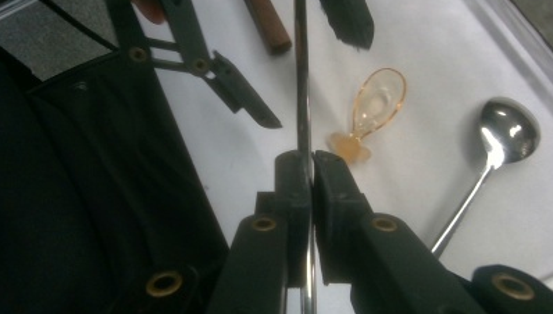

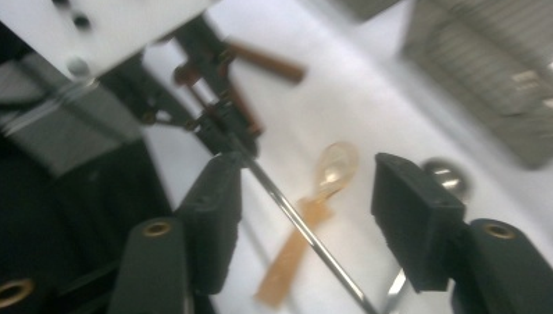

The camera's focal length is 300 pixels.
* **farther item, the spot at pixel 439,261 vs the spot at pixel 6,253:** The spot at pixel 6,253.
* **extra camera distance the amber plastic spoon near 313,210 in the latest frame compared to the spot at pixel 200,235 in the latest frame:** 15.3 cm.
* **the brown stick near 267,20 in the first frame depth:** 21.2 cm.
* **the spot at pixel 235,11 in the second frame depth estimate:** 34.1 cm.
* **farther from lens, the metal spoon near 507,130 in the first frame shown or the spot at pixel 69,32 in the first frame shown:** The spot at pixel 69,32 in the first frame shown.
